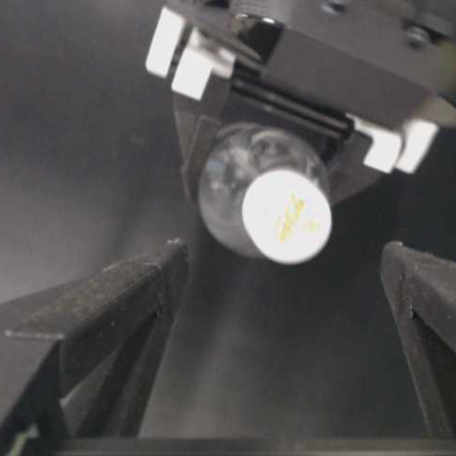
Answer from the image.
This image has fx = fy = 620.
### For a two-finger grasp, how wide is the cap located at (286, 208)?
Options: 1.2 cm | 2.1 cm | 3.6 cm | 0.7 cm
3.6 cm

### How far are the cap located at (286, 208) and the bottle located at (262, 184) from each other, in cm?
1.2 cm

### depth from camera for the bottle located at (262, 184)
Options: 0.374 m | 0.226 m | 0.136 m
0.226 m

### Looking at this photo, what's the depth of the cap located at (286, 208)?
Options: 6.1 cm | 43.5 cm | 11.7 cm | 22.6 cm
22.6 cm

